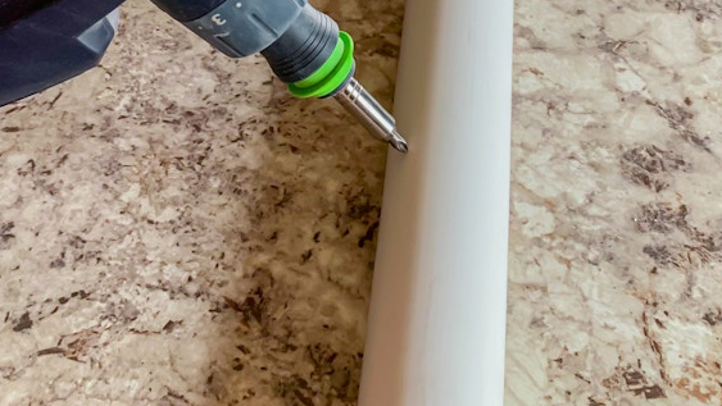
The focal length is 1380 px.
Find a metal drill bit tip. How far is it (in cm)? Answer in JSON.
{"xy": [371, 114], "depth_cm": 42.0}
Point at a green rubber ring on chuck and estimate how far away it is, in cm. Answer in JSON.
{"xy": [327, 72], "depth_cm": 40.5}
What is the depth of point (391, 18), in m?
0.492
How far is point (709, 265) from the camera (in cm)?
42.5
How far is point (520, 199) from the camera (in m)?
0.442
